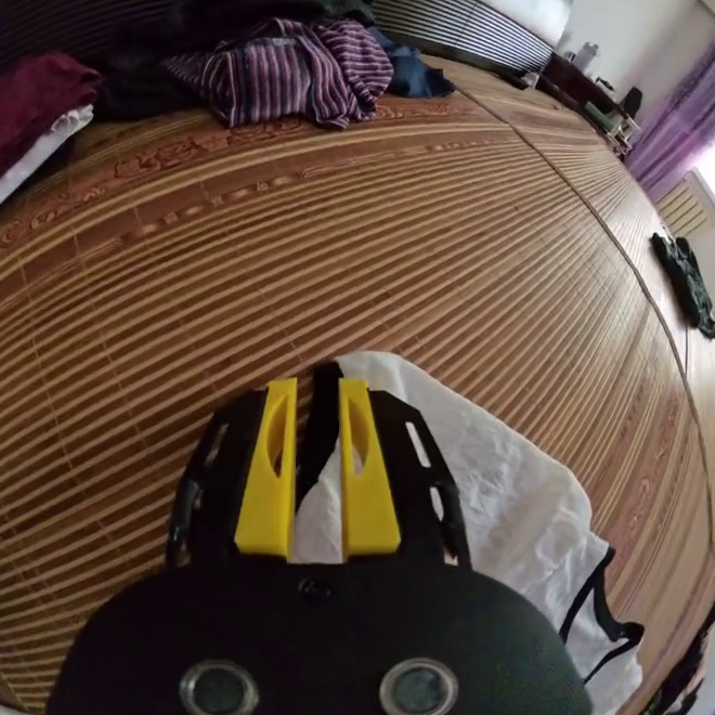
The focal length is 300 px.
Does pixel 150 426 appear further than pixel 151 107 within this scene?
No

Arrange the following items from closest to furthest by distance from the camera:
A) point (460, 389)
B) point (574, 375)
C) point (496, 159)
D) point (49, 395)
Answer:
point (49, 395) → point (460, 389) → point (574, 375) → point (496, 159)

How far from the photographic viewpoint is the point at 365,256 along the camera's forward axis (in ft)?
0.900

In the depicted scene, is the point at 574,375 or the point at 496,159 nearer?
the point at 574,375

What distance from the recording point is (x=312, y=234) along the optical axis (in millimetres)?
263

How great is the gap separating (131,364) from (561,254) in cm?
53.7

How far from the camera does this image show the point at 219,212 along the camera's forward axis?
242 millimetres

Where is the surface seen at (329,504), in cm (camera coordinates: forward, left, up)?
(19.0, 1.7, -9.8)

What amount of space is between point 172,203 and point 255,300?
13.6cm

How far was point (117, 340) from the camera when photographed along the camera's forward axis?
0.183 m

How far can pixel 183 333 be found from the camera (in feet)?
0.664

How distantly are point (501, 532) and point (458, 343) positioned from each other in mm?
174

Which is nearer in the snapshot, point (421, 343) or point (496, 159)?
point (421, 343)

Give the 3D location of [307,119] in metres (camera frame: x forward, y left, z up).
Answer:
(0.320, 0.057, 0.308)

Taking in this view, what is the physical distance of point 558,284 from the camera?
0.359 m

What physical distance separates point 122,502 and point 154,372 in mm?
96

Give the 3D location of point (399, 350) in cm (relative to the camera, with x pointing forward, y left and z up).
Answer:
(25.4, -3.5, 0.6)

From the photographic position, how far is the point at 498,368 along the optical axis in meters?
0.281

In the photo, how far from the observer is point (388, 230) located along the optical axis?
29.3cm

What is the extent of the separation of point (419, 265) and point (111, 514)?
1.090 feet

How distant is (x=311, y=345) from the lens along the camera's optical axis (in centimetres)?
23.1

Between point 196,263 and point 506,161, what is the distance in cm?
52.0

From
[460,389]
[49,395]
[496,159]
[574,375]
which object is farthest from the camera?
[496,159]
